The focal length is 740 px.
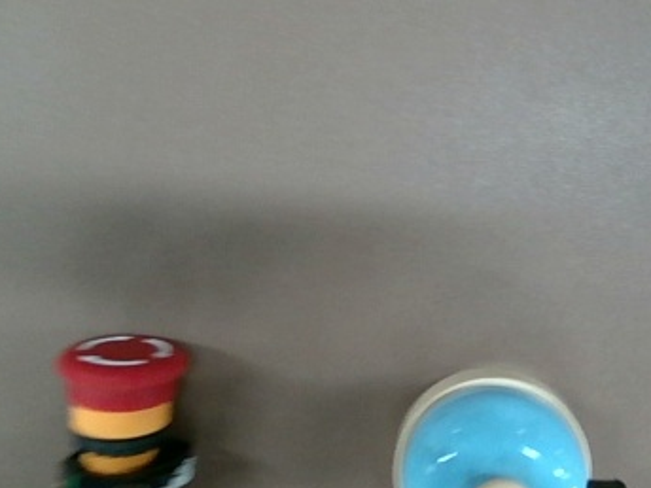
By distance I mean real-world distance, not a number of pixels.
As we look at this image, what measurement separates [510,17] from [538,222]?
6.7cm

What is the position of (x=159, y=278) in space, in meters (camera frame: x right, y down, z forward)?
(-0.055, 0.012, 0.256)

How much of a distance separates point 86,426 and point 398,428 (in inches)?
3.87

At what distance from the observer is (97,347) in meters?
0.244

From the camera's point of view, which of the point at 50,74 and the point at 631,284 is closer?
the point at 631,284

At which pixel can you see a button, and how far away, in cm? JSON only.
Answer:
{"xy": [120, 407], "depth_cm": 23.0}

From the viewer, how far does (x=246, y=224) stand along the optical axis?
0.250 metres

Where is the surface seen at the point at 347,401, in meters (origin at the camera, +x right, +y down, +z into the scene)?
(0.008, 0.053, 0.250)

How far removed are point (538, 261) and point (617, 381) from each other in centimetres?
4.9

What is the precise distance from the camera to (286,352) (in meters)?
0.252

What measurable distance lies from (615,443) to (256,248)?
0.138 meters

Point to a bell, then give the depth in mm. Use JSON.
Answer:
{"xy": [491, 477], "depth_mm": 208}

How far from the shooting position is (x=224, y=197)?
250 millimetres

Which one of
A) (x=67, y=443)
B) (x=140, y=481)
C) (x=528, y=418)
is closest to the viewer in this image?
(x=528, y=418)

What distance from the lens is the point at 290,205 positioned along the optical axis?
24.7 centimetres

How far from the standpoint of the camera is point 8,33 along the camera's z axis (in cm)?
25.5

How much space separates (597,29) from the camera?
8.93 inches

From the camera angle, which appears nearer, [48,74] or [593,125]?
[593,125]

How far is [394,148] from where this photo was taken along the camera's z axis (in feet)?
0.788
